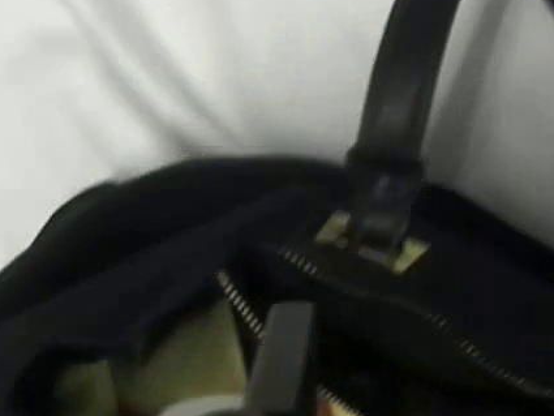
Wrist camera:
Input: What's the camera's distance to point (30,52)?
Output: 14.8 inches
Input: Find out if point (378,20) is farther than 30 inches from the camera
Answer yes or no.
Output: No
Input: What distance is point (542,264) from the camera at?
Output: 12.0 inches
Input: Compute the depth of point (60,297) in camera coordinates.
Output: 9.4 inches
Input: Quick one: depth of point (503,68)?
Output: 12.4 inches
